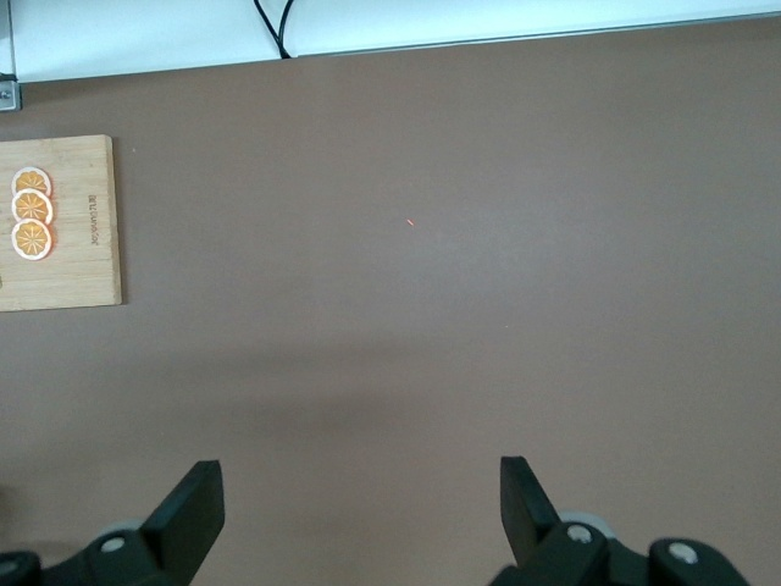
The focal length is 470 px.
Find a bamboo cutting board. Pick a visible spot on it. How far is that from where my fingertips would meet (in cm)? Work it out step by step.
Where the fingertips would meet: pixel (362, 466), depth ≈ 16.4 cm
Bamboo cutting board: pixel (77, 275), depth ≈ 66.2 cm
Ahead = object depth - fingertip depth = 66.2 - 16.4 = 49.8 cm
Right of the fingertips ≈ -43.6 cm
Down from the fingertips ≈ -8.8 cm
Total distance = sqrt(ahead^2 + right^2 + down^2) = sqrt(49.8^2 + (-43.6)^2 + (-8.8)^2) = 66.8 cm
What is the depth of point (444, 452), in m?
0.65
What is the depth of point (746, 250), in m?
0.63
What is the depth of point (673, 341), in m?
0.63
